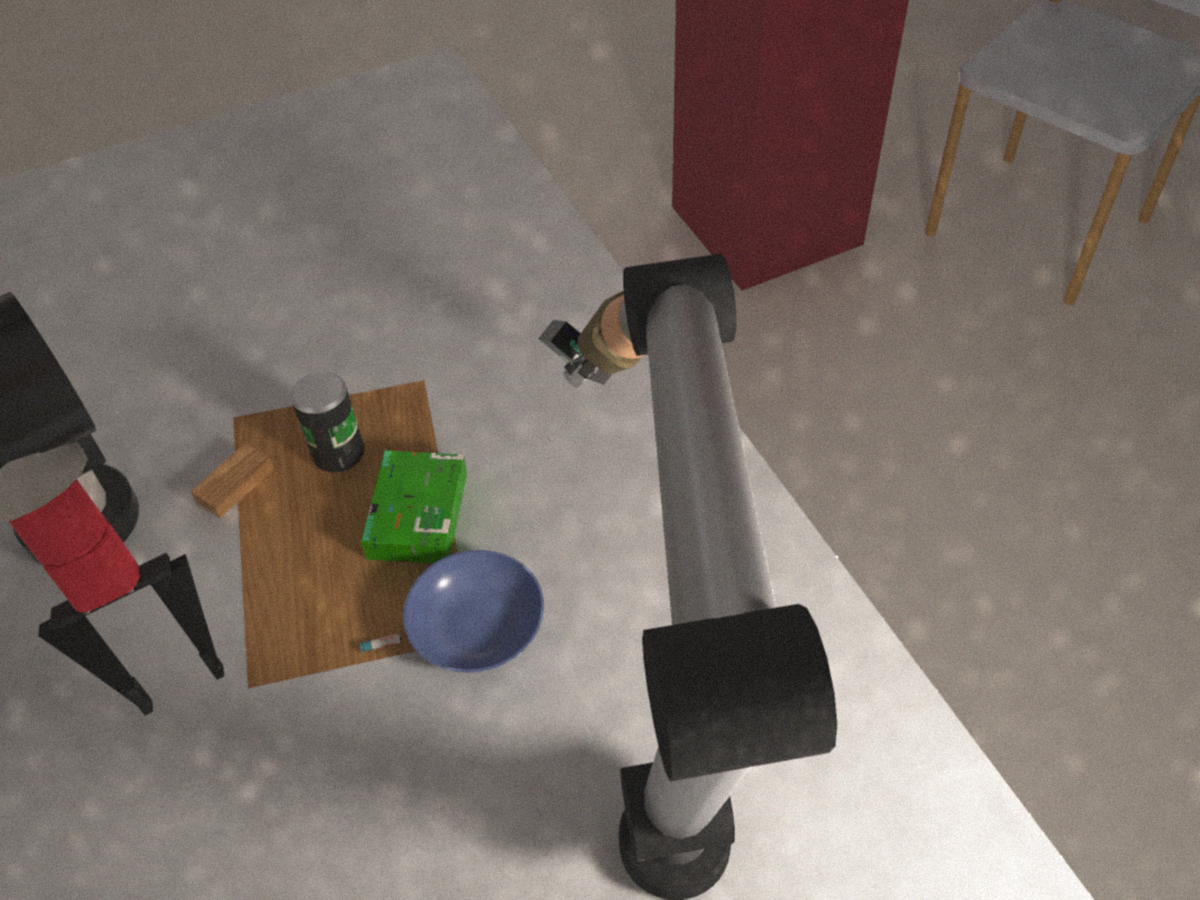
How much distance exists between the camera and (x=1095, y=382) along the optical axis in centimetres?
264.0

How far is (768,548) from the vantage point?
1.38 m

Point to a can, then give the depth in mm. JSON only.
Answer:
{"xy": [328, 421], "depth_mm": 1395}

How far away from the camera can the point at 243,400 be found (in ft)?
5.10

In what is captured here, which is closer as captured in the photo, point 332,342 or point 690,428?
point 690,428

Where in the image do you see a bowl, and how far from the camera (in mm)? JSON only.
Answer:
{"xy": [473, 611], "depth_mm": 1337}

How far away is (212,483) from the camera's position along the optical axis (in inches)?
56.74

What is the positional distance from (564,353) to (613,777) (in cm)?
45.8

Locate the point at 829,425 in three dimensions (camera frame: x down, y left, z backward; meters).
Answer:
(-0.054, -0.502, -2.588)

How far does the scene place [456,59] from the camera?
2.03 m

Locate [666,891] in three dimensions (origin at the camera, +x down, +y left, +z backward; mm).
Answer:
(415, -63, -1112)

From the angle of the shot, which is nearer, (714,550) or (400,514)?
(714,550)

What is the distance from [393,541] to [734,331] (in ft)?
1.65

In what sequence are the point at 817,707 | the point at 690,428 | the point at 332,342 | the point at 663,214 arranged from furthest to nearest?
the point at 663,214 → the point at 332,342 → the point at 690,428 → the point at 817,707

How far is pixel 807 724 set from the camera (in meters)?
0.62

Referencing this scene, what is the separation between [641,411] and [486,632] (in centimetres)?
37.0

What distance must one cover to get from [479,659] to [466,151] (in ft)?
2.99

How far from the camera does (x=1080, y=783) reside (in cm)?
206.3

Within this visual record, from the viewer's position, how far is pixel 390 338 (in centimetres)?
161.7
